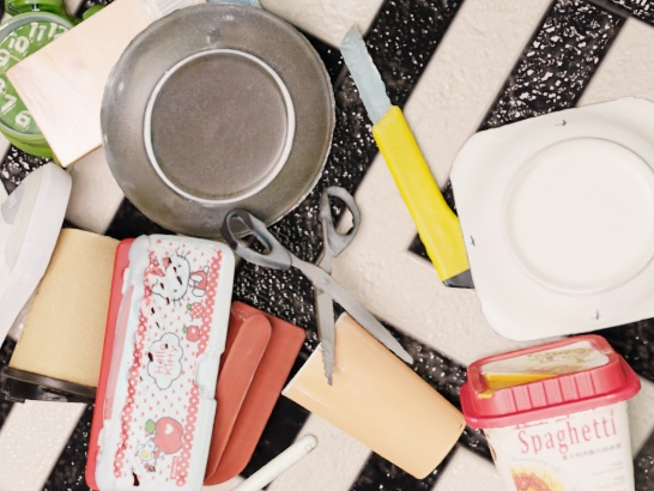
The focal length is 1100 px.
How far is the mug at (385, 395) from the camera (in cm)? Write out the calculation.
Edge pixels: (312, 352), (445, 457)
Real span across the line of sight ≈ 12.8 cm
Span in the image = √((445 − 312)² + (457 − 352)²) = 169 px
Distance from the camera = focal length × real span ÷ span in the image = 1100 × 12.8 ÷ 169 = 83.3 cm
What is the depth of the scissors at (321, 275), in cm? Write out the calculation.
Edge pixels: (342, 189), (404, 362)
Real span across the line of sight ≈ 13.7 cm
Span in the image = √((404 − 342)² + (362 − 189)²) = 184 px
Distance from the camera = focal length × real span ÷ span in the image = 1100 × 13.7 ÷ 184 = 81.9 cm
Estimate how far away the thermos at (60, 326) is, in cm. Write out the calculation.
Edge pixels: (74, 228), (45, 401)
Real span across the line of sight ≈ 14.0 cm
Span in the image = √((74 − 45)² + (401 − 228)²) = 175 px
Distance from the camera = focal length × real span ÷ span in the image = 1100 × 14.0 ÷ 175 = 88.0 cm
